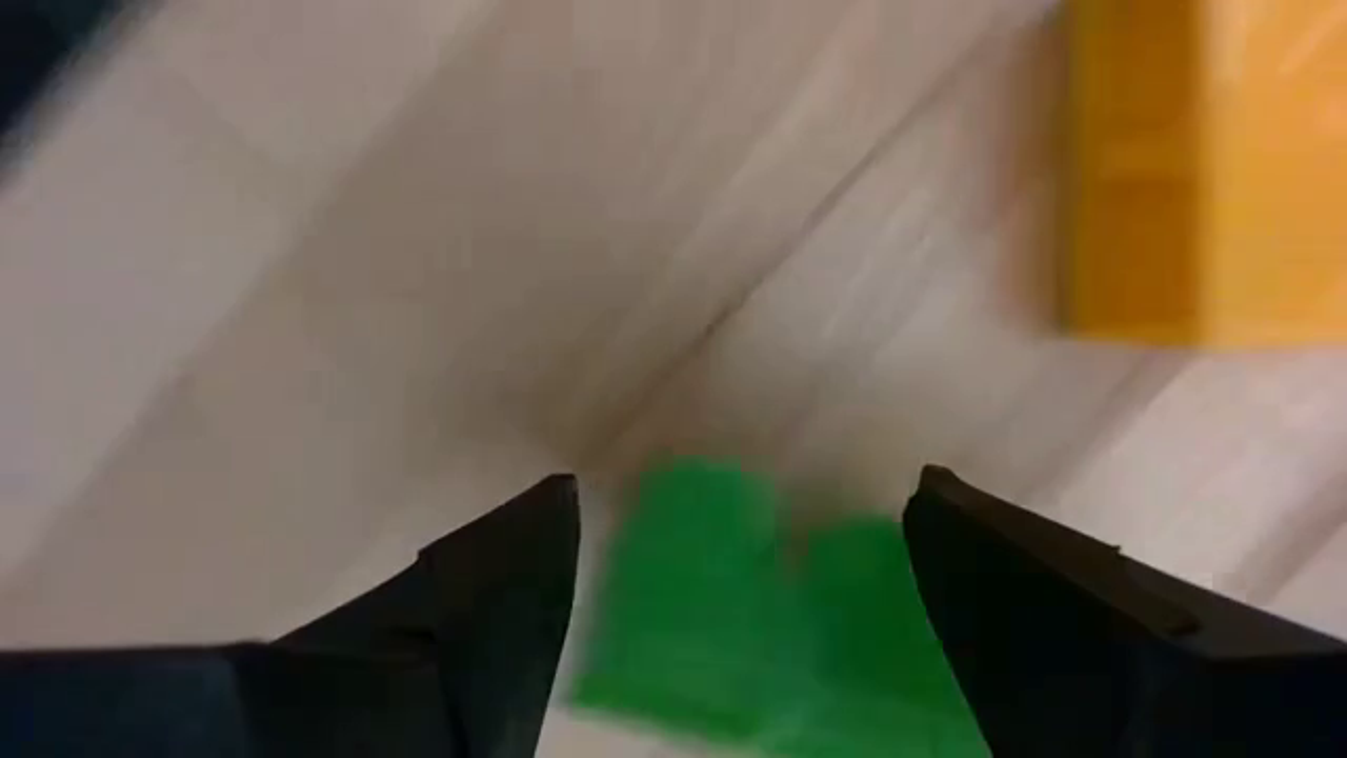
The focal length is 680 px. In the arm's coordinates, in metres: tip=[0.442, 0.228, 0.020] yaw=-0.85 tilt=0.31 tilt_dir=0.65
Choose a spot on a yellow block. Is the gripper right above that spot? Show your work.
Yellow block: pixel (1209, 76)
Going straight down, the gripper lands at: (734, 485)
Error right in the picture ≈ 0.065 m
Error up in the picture ≈ 0.063 m
Picture right, in the arm's axes = (cos(yaw), sin(yaw)) = (cos(-0.85), sin(-0.85)) = (0.660, -0.751)
Picture up, in the arm's axes = (-sin(yaw), cos(yaw)) = (0.751, 0.660)
Move = error right × picture right + error up × picture up = 0.065 × (0.660, -0.751) + 0.063 × (0.751, 0.660) = (0.090, -0.007) m
New position = tip + move = (0.442, 0.228) + (0.090, -0.007) = (0.532, 0.221) m
Distance to move = √(0.090² + (-0.007)²) = 0.090 m
Lined up (within 0.02 m)? 0.090 ≥ 0.02, so no
